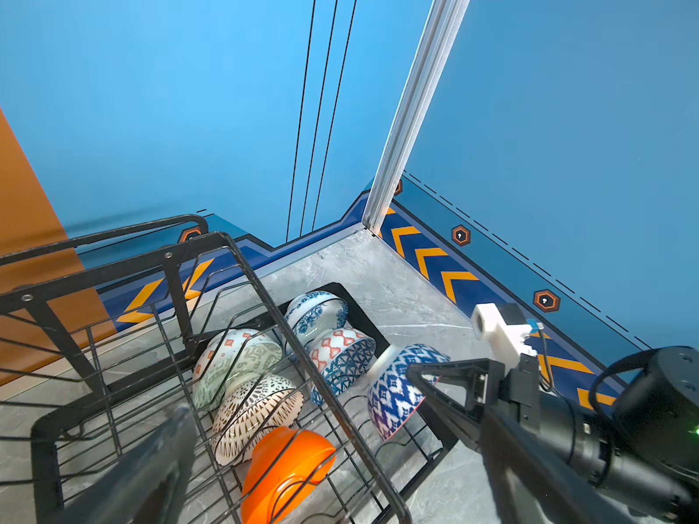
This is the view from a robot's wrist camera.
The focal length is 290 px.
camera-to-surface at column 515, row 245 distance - 58 cm.
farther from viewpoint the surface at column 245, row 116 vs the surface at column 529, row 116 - The surface at column 529, row 116.
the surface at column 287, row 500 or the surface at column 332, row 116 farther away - The surface at column 332, row 116.
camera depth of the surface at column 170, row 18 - 28 cm.
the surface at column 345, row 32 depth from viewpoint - 42 cm.
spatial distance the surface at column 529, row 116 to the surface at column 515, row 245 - 22 cm.
